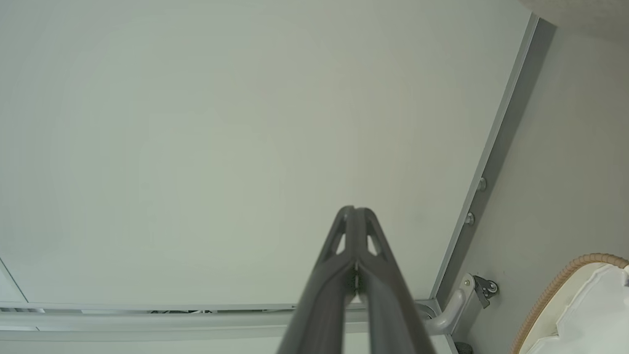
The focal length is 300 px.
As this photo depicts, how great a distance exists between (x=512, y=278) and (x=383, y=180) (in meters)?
0.380

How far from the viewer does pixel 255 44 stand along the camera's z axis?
573mm

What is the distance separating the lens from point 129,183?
0.685 meters

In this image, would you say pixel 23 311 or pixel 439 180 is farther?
pixel 23 311

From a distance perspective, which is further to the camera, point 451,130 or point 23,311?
point 23,311

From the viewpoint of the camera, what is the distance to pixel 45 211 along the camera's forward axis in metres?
0.710

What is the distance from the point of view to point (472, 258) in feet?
2.688

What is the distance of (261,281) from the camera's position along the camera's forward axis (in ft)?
2.787

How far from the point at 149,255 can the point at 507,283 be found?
0.885 metres

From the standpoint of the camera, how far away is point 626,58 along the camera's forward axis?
1.348ft

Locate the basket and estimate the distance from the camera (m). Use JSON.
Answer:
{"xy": [542, 303], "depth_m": 0.391}

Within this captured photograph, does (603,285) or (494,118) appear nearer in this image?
(603,285)

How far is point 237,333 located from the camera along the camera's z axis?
0.774 m

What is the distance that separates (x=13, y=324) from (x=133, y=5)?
810mm

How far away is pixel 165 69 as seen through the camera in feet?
1.916

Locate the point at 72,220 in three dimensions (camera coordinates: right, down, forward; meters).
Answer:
(-0.551, 0.099, 0.726)

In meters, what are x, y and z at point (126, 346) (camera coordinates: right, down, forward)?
(-0.449, 0.407, 0.734)

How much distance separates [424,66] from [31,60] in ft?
2.347
